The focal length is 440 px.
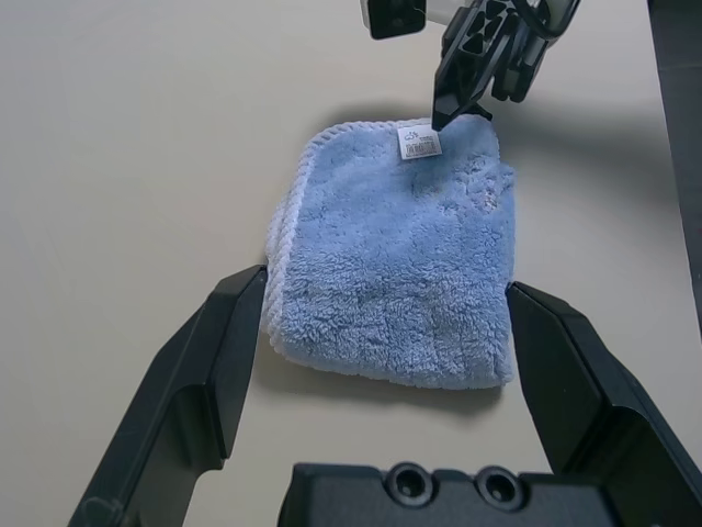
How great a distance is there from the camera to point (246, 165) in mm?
309

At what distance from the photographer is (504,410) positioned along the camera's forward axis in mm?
210

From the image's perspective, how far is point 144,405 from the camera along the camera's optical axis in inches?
2.91

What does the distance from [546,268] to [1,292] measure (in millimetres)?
327

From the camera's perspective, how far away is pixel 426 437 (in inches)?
8.11

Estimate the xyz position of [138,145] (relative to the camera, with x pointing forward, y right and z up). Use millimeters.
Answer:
(331, -163, 93)

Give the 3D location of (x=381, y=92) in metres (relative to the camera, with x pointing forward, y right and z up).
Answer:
(0.339, 0.024, 0.136)

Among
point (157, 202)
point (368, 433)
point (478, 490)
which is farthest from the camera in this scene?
point (157, 202)

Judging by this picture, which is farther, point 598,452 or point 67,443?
point 67,443

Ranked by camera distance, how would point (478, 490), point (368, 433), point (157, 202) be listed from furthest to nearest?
point (157, 202) > point (368, 433) > point (478, 490)

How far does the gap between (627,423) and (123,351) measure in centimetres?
23.8

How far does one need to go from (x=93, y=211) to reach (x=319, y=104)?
18.1 centimetres

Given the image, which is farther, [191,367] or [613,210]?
[613,210]

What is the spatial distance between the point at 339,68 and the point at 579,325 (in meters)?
0.33

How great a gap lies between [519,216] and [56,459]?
0.28m

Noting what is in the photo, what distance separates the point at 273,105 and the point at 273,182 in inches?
3.30

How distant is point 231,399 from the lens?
0.308 ft

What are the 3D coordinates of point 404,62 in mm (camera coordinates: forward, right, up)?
(356, 44, 168)

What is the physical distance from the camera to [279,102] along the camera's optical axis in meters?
0.34

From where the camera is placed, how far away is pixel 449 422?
209 millimetres

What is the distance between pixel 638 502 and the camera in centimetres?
7.4

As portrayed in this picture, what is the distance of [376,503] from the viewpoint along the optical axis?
5.9cm

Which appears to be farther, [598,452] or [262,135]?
[262,135]
